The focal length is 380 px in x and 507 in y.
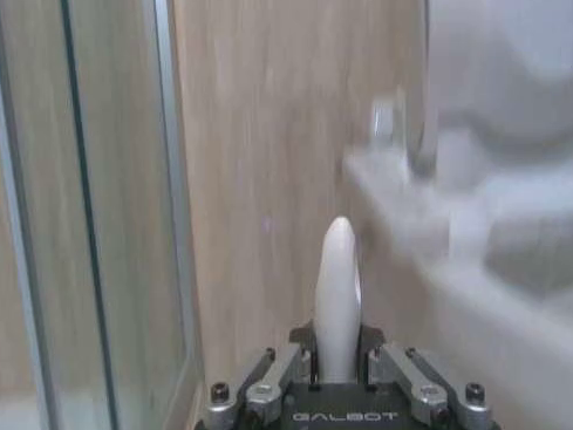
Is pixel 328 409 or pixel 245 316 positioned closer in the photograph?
pixel 328 409

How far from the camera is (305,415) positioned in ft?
0.395

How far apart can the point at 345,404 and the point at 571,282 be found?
0.470m

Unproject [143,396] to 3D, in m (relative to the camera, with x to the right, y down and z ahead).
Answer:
(-0.225, 0.216, 0.618)

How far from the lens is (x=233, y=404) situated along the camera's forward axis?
0.123m

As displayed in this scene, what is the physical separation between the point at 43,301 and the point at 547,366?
46.2 cm

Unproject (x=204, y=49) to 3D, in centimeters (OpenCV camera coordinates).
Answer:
(-15.7, -23.9, 75.0)

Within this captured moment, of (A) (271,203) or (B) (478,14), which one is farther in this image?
(A) (271,203)

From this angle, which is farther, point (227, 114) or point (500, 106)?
point (227, 114)

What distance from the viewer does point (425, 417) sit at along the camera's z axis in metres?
0.115

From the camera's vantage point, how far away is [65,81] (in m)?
0.437

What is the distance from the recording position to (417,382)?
0.125 metres

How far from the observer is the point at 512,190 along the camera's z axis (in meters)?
0.489

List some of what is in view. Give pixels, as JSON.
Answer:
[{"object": "toilet brush", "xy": [338, 287]}]

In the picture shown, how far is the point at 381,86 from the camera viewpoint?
2.542ft

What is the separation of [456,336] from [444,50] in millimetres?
268

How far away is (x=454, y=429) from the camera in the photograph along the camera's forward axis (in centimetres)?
11.4

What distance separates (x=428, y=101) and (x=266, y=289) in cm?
43.0
